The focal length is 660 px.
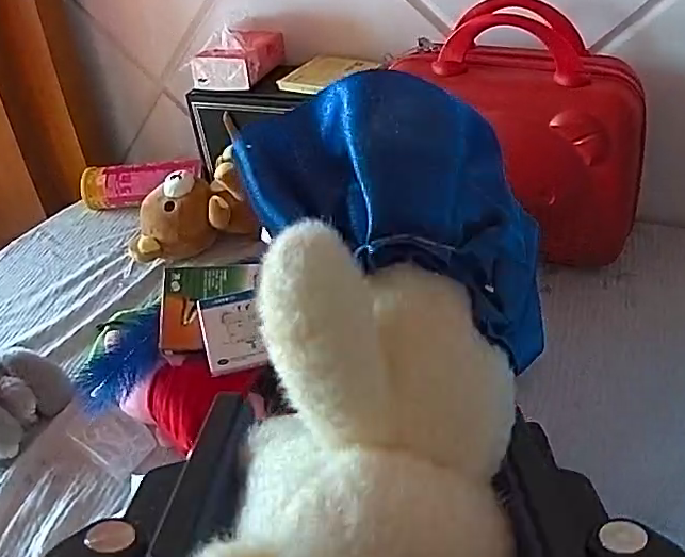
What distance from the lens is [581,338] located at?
0.659 m

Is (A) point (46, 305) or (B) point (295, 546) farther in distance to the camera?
(A) point (46, 305)

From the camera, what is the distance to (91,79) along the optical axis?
105.1 centimetres

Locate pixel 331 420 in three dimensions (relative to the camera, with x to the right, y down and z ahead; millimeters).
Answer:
(-1, 19, 87)

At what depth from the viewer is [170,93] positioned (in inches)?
39.90

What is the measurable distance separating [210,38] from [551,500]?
3.101 ft

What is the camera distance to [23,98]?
1.002 meters

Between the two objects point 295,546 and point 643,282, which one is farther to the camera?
point 643,282

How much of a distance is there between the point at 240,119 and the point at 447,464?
79.5cm

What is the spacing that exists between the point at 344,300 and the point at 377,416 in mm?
16

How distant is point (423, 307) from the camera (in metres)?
0.095

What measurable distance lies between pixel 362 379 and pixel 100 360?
1.709 ft

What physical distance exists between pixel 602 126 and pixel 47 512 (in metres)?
0.665

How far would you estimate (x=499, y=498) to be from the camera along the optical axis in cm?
9.1

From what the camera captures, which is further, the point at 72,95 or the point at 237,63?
the point at 72,95

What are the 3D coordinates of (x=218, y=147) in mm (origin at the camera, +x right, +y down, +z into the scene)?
(-170, -178, 876)

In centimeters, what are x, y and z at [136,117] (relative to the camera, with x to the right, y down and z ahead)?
(-35.9, -27.7, 108.0)

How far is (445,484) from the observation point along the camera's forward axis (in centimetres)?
8.4

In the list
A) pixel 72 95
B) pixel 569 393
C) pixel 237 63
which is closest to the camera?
pixel 569 393

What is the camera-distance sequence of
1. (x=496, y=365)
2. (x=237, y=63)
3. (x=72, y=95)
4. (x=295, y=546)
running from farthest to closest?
(x=72, y=95) > (x=237, y=63) > (x=496, y=365) > (x=295, y=546)

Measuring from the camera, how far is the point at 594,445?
1.822ft

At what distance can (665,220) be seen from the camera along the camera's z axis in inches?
31.13

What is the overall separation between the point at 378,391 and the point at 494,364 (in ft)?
0.068
